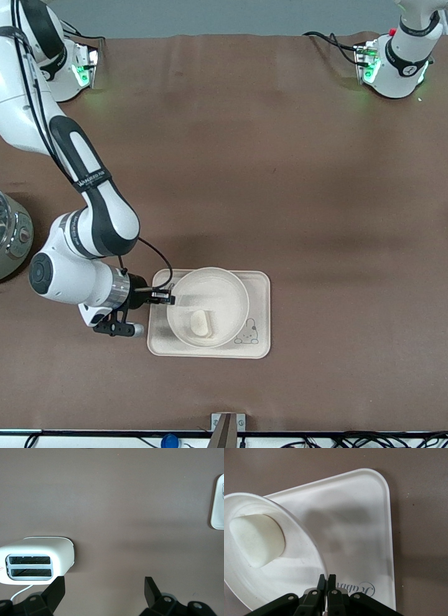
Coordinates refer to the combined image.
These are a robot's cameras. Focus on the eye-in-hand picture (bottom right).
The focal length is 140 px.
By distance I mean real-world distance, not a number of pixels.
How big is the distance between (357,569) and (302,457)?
20.1 cm

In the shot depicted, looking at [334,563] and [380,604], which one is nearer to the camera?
[380,604]

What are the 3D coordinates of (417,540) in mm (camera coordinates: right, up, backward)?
(97, -10, -162)

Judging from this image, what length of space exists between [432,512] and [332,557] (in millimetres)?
152

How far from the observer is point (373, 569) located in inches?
7.65

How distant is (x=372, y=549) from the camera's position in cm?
18.9

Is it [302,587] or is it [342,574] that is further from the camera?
[342,574]

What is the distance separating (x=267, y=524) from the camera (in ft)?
0.525

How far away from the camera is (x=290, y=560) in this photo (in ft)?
0.602

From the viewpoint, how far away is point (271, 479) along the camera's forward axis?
0.881ft

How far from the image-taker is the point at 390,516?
0.168 metres

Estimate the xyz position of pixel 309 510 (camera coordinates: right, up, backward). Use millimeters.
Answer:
(-46, 38, -230)

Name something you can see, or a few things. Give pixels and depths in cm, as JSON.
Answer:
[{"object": "tray", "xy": [364, 528], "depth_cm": 18.9}, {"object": "bun", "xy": [257, 539], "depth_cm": 15.2}]

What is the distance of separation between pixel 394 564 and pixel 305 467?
20.3cm

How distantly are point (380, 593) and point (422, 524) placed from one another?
0.113 metres

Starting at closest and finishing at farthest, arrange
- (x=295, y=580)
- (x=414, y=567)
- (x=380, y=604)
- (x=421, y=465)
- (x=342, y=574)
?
(x=380, y=604) < (x=421, y=465) < (x=414, y=567) < (x=295, y=580) < (x=342, y=574)

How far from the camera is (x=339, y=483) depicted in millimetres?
194

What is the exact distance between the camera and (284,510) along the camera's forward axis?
13.9 cm
